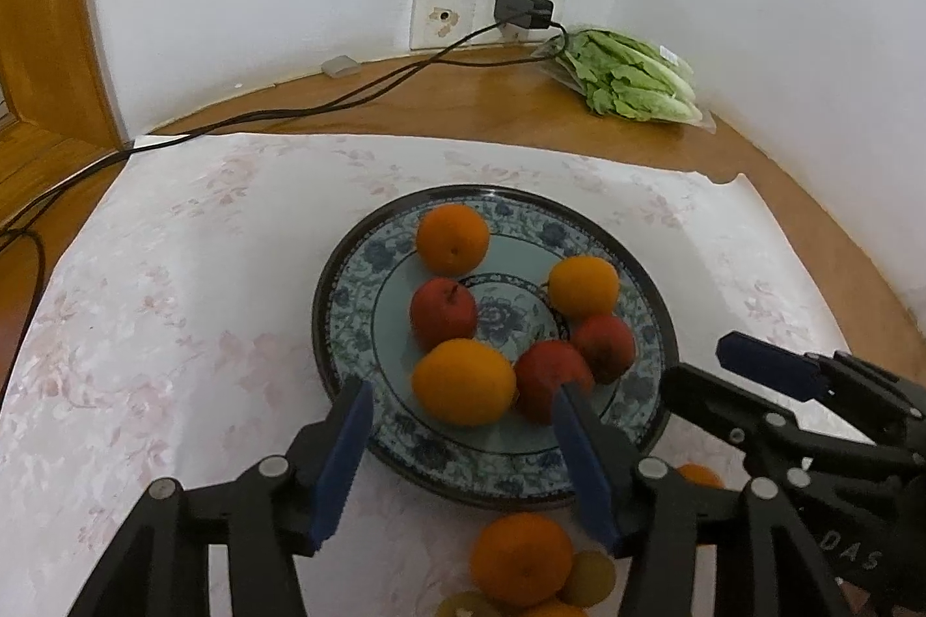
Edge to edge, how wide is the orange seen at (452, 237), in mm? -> 36 millimeters.
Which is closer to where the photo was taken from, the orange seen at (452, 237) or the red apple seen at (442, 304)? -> The red apple.
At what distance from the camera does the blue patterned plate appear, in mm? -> 145 millimeters.
